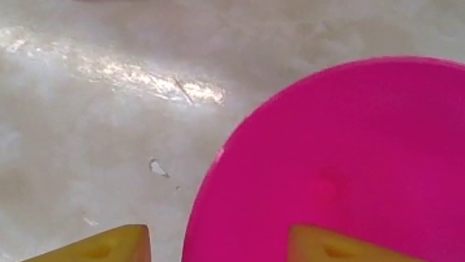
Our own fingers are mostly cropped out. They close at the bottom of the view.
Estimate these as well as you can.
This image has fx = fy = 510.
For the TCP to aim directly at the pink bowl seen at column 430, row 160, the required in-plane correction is 4.5 cm right and 0.5 cm up.
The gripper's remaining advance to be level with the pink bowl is 1.9 cm.
